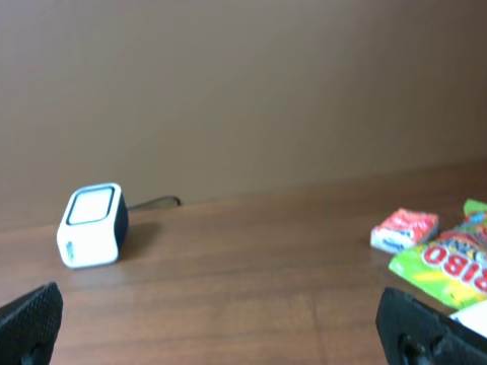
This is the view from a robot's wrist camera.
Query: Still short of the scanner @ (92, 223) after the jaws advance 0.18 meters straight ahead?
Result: Yep
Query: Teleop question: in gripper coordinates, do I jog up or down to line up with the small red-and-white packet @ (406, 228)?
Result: Down
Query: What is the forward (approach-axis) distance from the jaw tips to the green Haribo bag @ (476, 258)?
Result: About 20.3 centimeters
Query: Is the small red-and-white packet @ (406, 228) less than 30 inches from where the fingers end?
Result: Yep
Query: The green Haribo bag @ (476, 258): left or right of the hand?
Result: Right
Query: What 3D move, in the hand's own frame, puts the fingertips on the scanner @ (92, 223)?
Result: Left 19.3 centimeters / down 19.3 centimeters / forward 35.2 centimeters
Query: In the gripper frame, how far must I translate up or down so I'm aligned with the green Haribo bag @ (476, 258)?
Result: Down 14.0 centimeters
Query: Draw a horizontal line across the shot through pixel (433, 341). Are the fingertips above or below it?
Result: Above
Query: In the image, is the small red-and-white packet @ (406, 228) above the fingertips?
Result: Yep
